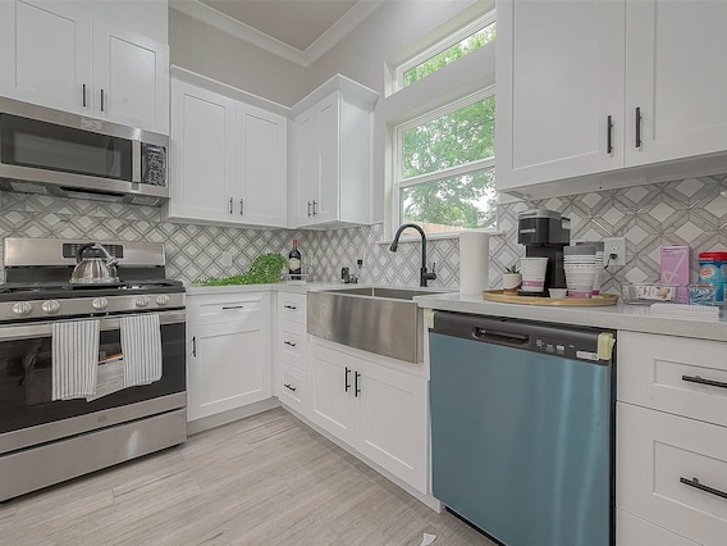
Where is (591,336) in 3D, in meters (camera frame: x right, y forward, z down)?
(0.68, 1.02, 0.19)

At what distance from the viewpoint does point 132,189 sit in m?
2.27

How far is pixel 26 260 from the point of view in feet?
7.17

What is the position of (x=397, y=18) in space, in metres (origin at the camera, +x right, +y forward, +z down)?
(0.26, 2.60, -1.90)

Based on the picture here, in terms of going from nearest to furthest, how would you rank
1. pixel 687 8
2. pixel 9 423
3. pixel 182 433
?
pixel 687 8, pixel 9 423, pixel 182 433

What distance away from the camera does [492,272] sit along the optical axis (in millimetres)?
1956

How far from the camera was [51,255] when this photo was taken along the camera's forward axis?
2.26 meters

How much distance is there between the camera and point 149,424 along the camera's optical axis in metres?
2.07

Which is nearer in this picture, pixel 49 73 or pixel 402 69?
pixel 49 73

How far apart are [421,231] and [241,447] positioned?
1.75 meters

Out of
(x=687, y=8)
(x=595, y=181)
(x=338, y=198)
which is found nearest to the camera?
(x=687, y=8)

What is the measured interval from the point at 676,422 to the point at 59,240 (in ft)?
10.3

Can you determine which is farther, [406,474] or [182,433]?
[182,433]

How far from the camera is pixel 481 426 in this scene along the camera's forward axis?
4.31 ft

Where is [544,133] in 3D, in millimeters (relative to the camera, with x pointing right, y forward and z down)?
(758, 1432, -580)

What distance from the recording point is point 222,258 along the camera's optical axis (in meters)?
3.08

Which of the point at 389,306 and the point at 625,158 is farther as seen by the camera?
the point at 389,306

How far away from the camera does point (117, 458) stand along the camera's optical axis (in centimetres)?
197

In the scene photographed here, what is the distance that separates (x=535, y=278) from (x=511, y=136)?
66cm

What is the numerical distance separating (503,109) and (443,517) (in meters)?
1.86

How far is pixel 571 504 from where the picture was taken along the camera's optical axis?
1.06 meters

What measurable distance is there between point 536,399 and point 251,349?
204 cm

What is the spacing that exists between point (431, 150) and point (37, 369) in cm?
259
